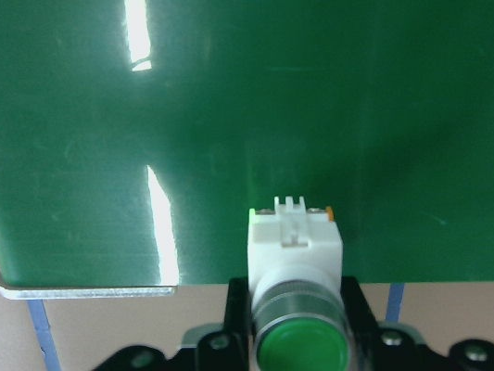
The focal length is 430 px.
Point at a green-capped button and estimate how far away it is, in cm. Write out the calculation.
Position in the image: (302, 343)
Edges: (260, 344), (347, 344)
Apparent size = 347 − 260 = 87 px
True size ≈ 2.3 cm
Distance = focal length × true size ÷ apparent size = 430 × 2.3 ÷ 87 = 11.4 cm
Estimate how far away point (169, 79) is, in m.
0.153
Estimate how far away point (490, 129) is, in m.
0.166
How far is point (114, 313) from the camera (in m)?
0.289
